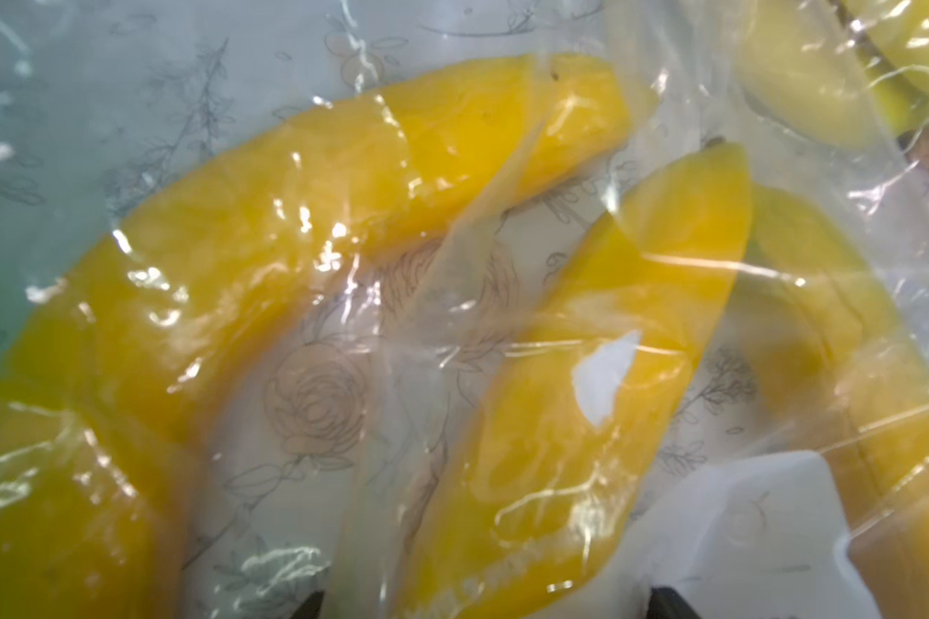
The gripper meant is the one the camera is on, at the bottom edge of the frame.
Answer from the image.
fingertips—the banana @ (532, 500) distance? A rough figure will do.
approx. 3 cm
